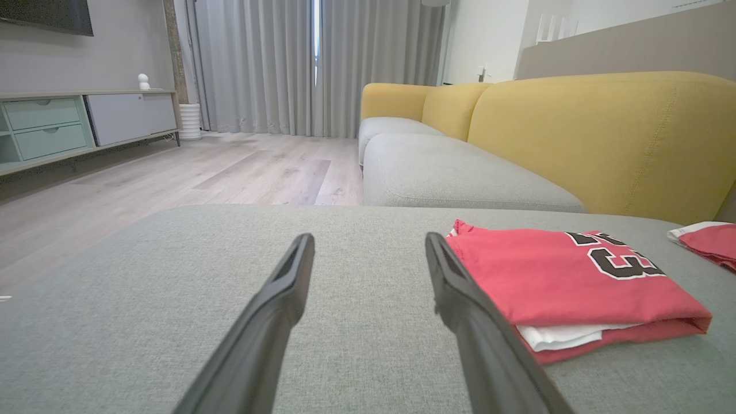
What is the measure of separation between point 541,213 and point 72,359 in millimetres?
631

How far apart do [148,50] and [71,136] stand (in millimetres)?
1502

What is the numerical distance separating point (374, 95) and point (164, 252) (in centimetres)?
266.3

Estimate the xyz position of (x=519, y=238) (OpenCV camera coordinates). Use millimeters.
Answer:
(166, 21, 305)

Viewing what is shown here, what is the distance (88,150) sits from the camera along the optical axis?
5.366 feet

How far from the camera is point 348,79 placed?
339.2cm

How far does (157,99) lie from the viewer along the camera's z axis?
2.237 m

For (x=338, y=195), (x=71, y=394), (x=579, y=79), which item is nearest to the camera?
(x=71, y=394)

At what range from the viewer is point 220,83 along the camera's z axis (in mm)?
3342

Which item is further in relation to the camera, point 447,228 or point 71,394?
point 447,228

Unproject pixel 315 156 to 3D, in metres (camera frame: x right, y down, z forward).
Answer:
(-0.480, -0.578, 2.559)

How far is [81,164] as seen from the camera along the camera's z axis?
6.221 feet

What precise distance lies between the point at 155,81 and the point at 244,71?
0.989 metres

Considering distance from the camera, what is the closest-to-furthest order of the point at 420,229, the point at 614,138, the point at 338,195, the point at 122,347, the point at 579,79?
the point at 122,347 < the point at 420,229 < the point at 614,138 < the point at 579,79 < the point at 338,195

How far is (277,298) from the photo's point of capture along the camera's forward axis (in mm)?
74

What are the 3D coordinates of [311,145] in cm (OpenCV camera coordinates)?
(-60.8, -80.5, 303.8)

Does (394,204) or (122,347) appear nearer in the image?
(122,347)

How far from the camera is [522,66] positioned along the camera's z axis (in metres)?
1.643

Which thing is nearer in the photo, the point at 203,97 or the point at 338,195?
the point at 338,195

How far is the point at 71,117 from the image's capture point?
5.044 feet

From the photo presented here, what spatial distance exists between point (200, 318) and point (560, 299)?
0.302 m

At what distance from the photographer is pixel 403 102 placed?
8.779 ft

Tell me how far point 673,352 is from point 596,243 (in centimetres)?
11.2
